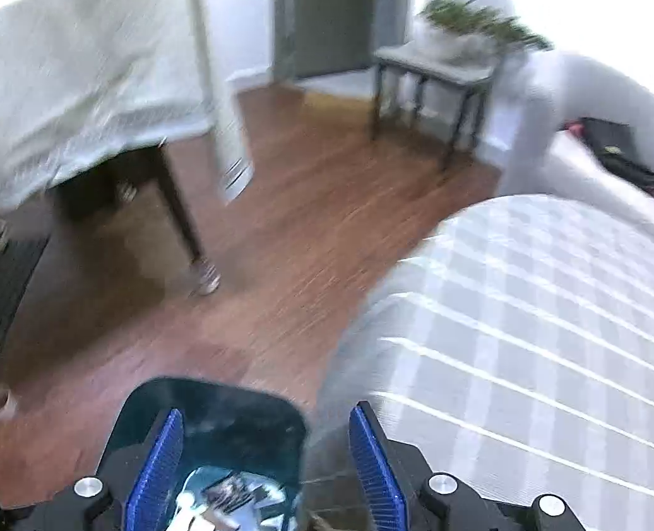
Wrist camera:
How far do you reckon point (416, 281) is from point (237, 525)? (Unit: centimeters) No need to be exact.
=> Approximately 52 cm
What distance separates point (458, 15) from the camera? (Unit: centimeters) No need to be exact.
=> Approximately 105 cm
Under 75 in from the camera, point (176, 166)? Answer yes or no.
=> Yes
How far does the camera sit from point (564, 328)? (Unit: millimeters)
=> Approximately 220 mm
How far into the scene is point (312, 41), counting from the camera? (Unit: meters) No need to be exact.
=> Approximately 2.25 m
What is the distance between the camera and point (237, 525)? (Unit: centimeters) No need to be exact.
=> Approximately 50 cm
